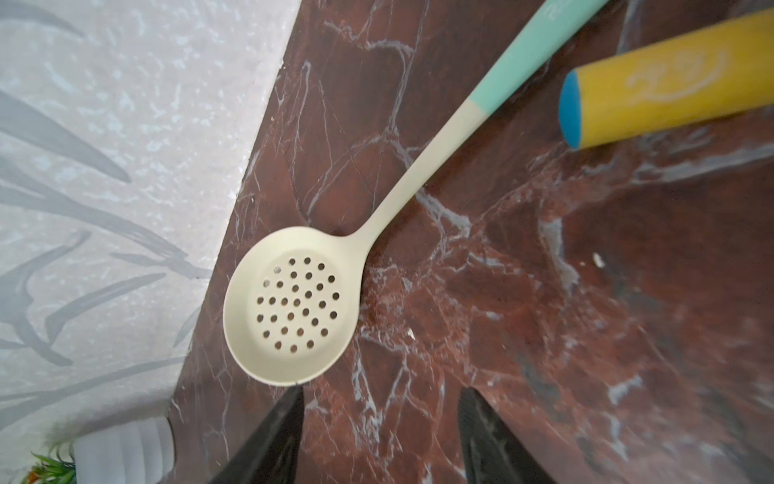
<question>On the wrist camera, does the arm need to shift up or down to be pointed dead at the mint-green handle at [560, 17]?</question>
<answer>up</answer>
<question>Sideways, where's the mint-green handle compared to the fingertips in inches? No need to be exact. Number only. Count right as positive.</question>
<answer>3</answer>
